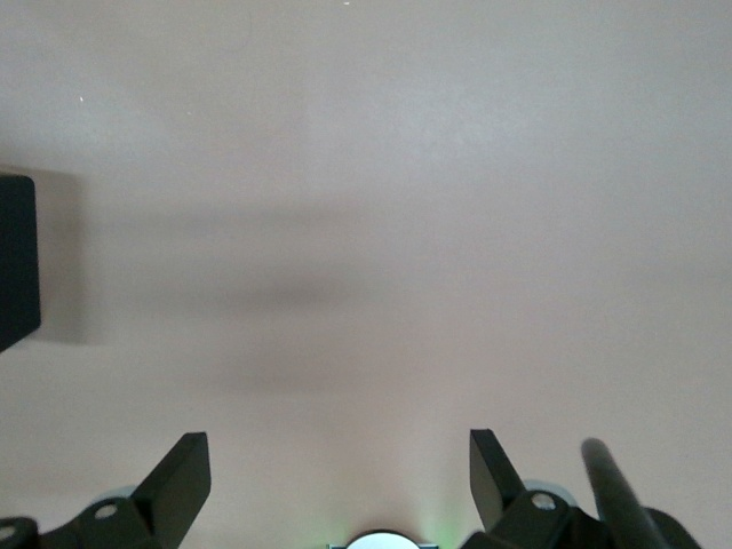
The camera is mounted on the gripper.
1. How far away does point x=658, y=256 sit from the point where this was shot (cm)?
61.5 cm
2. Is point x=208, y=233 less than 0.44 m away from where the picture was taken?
no
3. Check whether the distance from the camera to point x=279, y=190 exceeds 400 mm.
yes
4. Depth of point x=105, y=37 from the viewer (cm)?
55.0 cm
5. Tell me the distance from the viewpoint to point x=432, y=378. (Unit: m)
0.667 m
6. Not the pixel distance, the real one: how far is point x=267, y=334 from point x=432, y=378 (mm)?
256 mm
